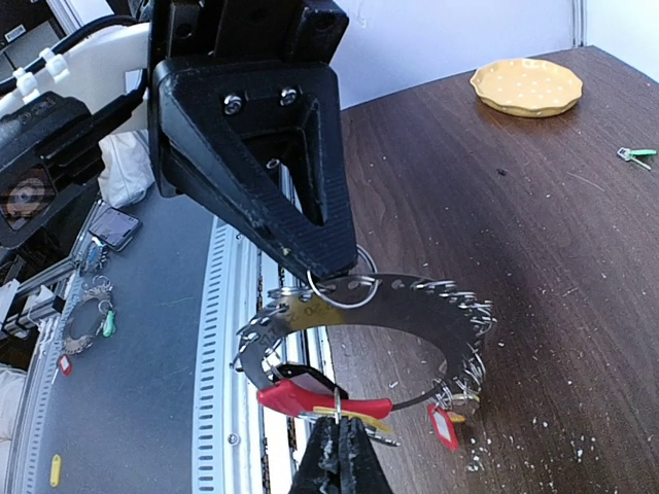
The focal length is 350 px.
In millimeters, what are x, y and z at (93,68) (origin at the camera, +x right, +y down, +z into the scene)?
(-82, -60, 88)

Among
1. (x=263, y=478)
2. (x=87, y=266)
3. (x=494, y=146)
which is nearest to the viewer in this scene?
(x=263, y=478)

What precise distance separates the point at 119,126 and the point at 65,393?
1.715 ft

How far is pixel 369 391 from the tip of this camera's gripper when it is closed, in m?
0.215

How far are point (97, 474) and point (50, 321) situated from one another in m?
0.381

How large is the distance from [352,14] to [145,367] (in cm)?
67.5

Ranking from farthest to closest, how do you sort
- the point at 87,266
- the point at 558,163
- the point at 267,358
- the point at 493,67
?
the point at 87,266 > the point at 493,67 > the point at 558,163 > the point at 267,358

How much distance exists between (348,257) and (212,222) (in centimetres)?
46.4

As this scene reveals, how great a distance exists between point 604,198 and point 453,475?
13.48 inches

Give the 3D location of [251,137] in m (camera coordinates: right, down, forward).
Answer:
(-0.030, -0.038, 0.120)

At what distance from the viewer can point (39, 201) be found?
0.287 feet

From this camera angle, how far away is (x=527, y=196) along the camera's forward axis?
36.7 cm

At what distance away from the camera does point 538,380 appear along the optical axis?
244 mm

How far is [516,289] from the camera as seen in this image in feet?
0.996

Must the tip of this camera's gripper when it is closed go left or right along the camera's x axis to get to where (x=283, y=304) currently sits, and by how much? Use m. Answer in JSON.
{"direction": "left", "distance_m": 0.019}

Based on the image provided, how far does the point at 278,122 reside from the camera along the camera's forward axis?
0.120 metres

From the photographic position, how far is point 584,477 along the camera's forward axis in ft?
0.585

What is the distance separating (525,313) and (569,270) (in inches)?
2.74

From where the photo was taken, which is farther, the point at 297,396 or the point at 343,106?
the point at 343,106

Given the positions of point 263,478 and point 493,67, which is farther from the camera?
point 493,67

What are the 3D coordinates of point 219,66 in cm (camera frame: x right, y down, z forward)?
(-3.7, -5.8, 10.0)

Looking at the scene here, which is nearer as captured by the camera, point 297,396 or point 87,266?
point 297,396

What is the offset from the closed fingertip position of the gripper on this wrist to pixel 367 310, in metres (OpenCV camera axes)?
(0.010, -0.032, 0.027)

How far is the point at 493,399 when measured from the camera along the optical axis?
249 mm

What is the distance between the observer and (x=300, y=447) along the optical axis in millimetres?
274

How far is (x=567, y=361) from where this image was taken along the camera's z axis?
0.796 feet

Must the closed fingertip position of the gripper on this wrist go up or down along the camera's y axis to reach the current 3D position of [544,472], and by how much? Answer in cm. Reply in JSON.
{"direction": "down", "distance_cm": 12.1}
